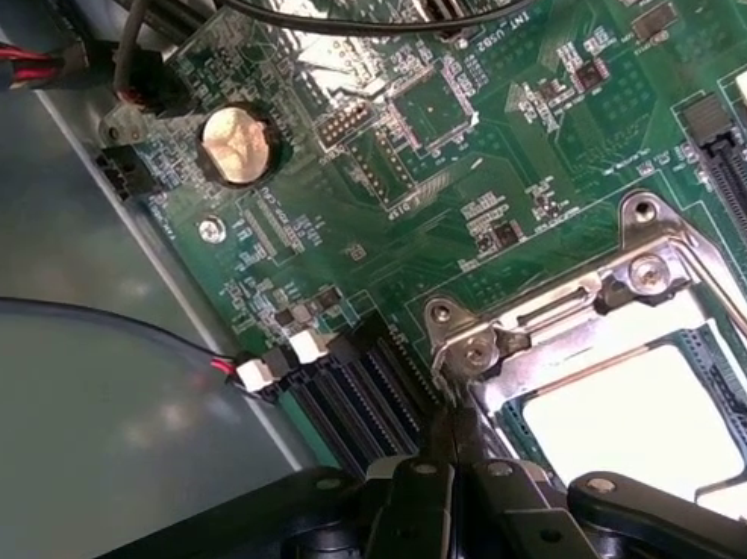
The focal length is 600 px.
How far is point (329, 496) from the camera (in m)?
0.102
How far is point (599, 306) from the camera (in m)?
0.142
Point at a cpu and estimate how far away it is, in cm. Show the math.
Pixel: (641, 411)
Opposite edges: (562, 477), (708, 394)
Size in pixels = √((708 - 562)² + (477 - 394)²) = 168 px
Actual size ≈ 4.2 cm
Distance = focal length × actual size / size in pixels = 600 × 4.2 / 168 = 15.0 cm
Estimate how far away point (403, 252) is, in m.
0.158
